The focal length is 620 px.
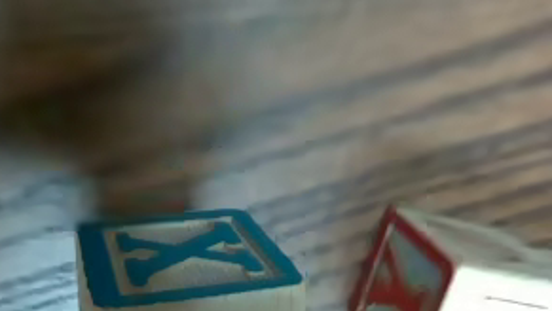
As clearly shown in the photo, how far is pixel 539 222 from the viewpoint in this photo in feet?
0.52

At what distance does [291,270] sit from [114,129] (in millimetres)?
51

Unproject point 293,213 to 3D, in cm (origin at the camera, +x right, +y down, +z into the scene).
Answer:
(0.3, 1.3, 13.9)

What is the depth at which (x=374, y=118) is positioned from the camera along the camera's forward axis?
0.448ft

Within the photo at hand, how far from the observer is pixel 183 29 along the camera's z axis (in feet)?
0.39

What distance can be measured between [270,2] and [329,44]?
0.60 inches

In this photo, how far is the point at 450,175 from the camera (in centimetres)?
14.6

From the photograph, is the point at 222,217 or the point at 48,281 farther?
the point at 48,281

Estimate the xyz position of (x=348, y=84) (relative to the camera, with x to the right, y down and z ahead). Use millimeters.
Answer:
(14, -15, 132)

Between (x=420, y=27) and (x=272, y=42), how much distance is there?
32mm

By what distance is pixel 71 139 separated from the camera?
0.393ft

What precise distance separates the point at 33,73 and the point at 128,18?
0.070 feet

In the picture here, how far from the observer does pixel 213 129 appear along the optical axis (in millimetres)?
127

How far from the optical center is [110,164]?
0.12 metres

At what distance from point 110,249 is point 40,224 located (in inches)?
1.43

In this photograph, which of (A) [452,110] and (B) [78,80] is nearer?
(B) [78,80]

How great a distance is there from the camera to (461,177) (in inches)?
5.80

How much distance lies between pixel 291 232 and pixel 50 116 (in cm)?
5.8

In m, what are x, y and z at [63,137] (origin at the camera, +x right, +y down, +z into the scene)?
(-0.043, -0.004, 0.119)

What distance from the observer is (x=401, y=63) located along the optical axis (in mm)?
134
